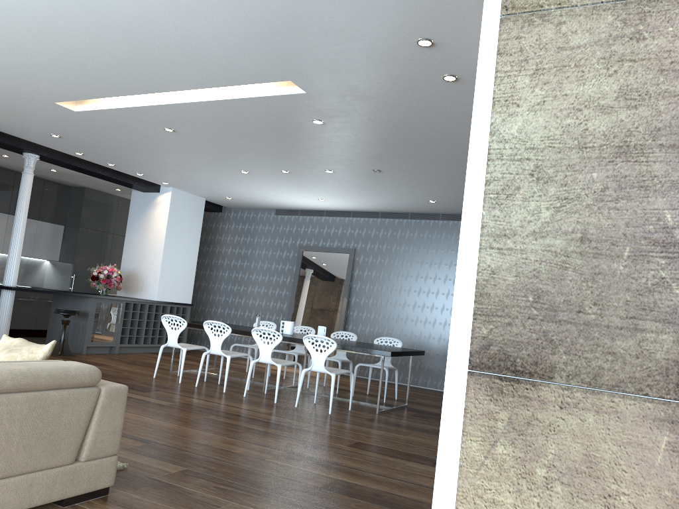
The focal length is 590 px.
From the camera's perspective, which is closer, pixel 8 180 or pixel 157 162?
pixel 157 162

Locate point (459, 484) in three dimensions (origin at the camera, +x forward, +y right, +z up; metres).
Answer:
(1.55, 0.32, -0.61)

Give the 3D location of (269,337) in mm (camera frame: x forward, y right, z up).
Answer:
(6838, -814, -960)

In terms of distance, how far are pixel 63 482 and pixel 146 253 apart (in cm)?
817

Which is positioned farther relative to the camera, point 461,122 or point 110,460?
point 461,122

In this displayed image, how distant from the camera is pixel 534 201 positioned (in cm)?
156

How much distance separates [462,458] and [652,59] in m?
1.13

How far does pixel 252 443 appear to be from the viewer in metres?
4.70

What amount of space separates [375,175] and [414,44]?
398 centimetres

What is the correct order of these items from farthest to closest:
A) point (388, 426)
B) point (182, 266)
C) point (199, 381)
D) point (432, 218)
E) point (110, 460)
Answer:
1. point (182, 266)
2. point (432, 218)
3. point (199, 381)
4. point (388, 426)
5. point (110, 460)

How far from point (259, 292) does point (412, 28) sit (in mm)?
8397

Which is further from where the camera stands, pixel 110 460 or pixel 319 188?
pixel 319 188

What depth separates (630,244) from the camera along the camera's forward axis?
1.44 meters

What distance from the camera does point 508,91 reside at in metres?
1.64

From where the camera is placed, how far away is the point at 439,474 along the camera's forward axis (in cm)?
239

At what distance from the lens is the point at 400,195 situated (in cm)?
911

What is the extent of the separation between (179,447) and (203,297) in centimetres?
817

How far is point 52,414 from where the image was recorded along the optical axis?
2809 millimetres

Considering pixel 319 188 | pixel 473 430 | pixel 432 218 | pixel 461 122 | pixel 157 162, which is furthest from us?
pixel 432 218

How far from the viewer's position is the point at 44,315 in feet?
36.1

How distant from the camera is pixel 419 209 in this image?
10019 millimetres

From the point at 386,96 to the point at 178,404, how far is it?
364 cm

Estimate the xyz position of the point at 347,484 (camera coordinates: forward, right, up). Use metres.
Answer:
(3.87, 0.05, -1.51)
